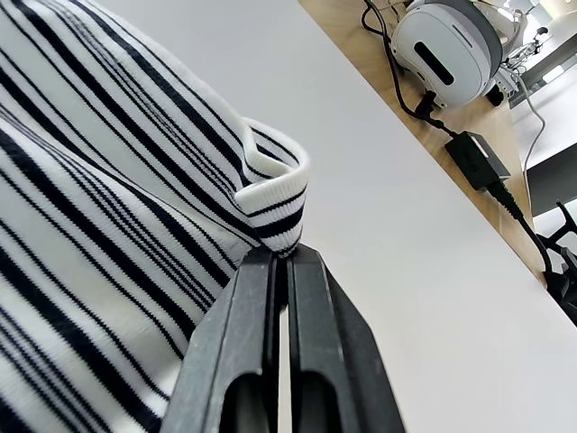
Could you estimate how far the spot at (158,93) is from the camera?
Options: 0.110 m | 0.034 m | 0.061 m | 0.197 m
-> 0.110 m
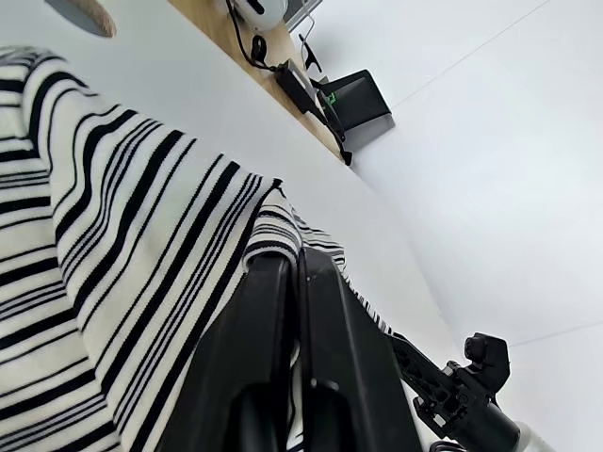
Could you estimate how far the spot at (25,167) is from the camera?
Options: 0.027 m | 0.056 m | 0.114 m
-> 0.114 m
